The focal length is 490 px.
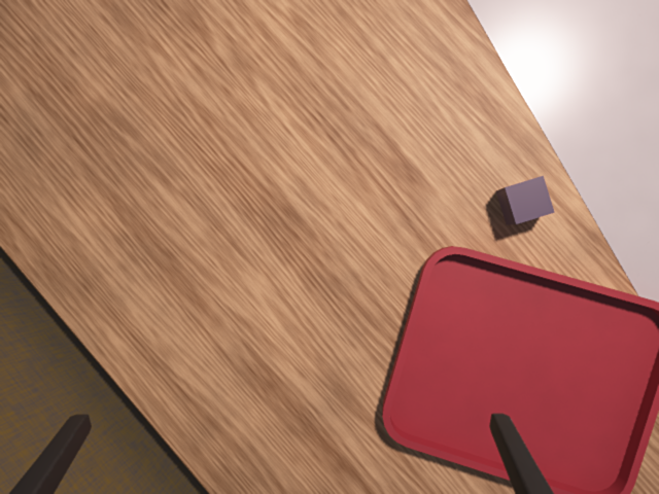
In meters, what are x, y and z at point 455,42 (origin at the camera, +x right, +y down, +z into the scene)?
(0.089, -0.144, 0.345)

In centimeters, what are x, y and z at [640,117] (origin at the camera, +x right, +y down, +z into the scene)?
(21.2, -8.8, 33.3)

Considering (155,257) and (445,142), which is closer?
(445,142)

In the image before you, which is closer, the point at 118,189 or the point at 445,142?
the point at 445,142

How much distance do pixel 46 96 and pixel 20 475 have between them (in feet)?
0.882

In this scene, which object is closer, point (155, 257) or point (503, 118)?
point (503, 118)

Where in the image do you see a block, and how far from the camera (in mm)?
(525, 201), 318 mm

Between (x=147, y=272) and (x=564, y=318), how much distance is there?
0.998 ft

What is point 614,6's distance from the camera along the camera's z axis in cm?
33.3

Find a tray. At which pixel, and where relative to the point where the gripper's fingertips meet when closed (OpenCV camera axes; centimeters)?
(526, 371), offset (14.7, 4.4, 22.1)

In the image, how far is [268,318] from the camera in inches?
14.28

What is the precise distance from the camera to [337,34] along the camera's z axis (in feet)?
1.158

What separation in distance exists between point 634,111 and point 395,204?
0.567 ft

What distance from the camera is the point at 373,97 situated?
0.351m

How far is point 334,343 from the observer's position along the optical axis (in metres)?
0.358

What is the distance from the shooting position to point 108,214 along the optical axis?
37.4cm

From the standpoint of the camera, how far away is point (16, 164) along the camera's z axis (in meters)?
0.381

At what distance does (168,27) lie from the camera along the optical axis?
1.200 ft

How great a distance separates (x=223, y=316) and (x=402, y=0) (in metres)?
0.263
